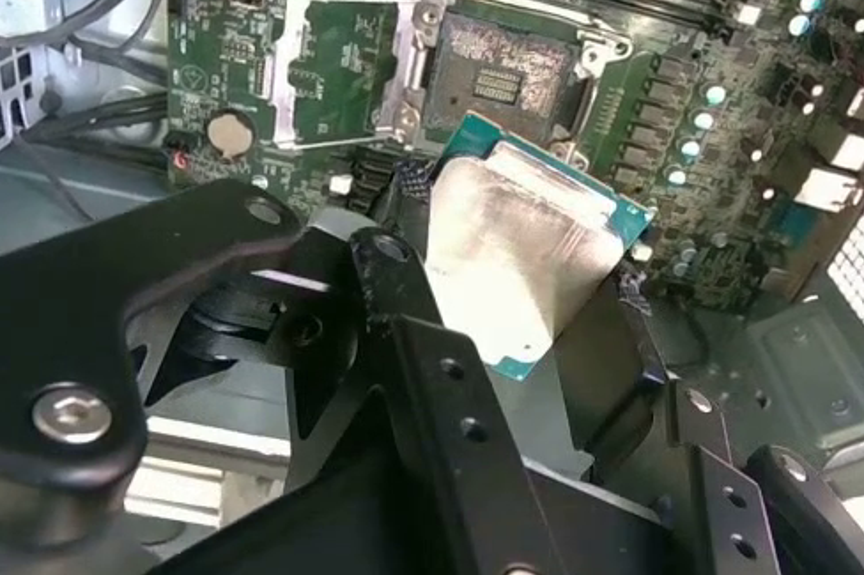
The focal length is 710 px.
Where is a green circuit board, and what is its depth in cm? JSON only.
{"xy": [698, 158], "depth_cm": 32.6}
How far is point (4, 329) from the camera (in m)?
0.07
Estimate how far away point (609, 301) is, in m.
0.14
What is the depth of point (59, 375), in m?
0.06
